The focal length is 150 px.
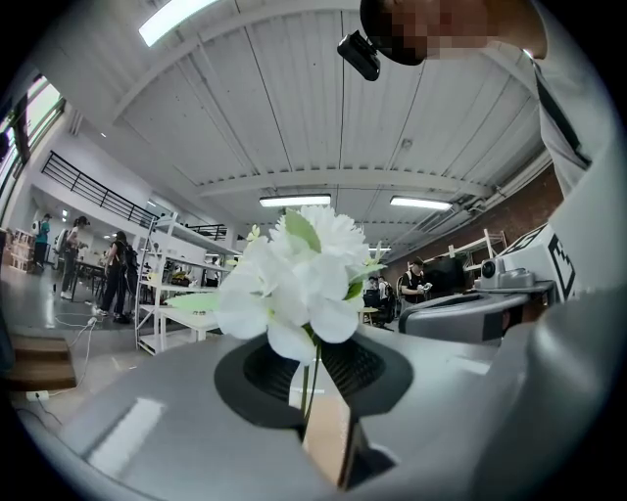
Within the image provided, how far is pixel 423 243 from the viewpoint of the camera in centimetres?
432.1

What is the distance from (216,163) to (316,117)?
167.8cm

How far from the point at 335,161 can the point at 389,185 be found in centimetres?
113.1

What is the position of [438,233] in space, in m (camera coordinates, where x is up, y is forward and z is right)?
(0.471, 3.647, 3.804)

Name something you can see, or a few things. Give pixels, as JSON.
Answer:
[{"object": "white bloom", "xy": [295, 285]}]

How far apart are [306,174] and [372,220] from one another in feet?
7.96

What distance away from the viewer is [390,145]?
5.207 ft

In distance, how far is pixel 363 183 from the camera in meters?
2.04

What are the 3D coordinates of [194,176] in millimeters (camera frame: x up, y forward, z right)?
(1312, 2106, -2114)

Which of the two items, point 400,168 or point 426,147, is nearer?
point 426,147

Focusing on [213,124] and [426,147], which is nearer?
[213,124]

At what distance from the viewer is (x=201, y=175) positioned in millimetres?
2112

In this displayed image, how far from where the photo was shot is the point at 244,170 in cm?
212.7

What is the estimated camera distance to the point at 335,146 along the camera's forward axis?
170.7 centimetres

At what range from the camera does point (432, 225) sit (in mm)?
3270

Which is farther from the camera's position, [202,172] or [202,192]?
[202,192]

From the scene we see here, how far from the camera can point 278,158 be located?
1918mm

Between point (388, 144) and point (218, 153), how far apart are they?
2.35 meters
